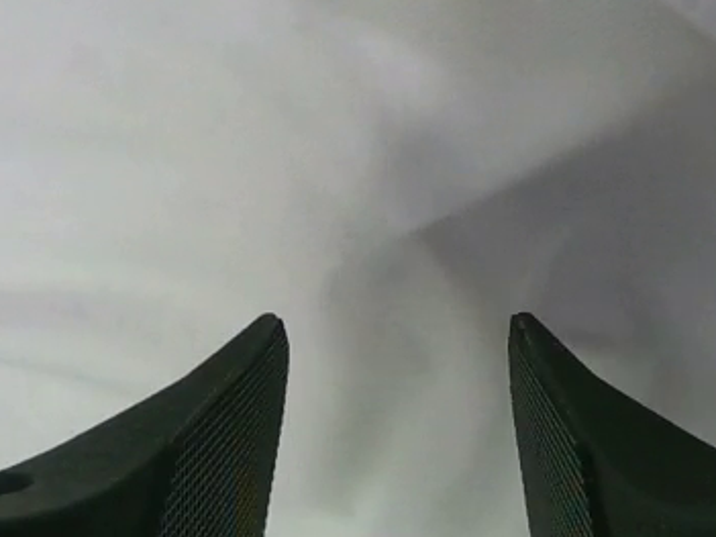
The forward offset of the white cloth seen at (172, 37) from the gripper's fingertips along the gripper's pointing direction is 0.059 metres.
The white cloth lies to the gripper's left.
